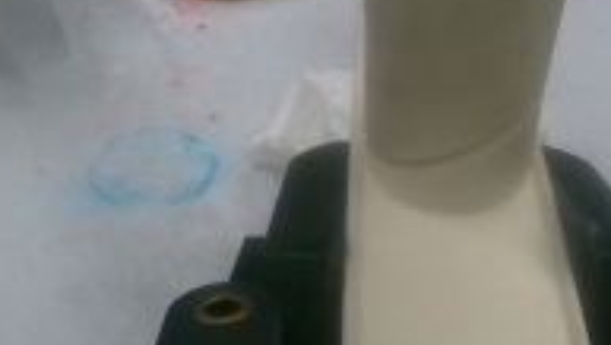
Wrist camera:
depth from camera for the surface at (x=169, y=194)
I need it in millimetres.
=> 266
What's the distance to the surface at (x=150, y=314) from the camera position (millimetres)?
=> 228
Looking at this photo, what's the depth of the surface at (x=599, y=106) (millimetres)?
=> 306
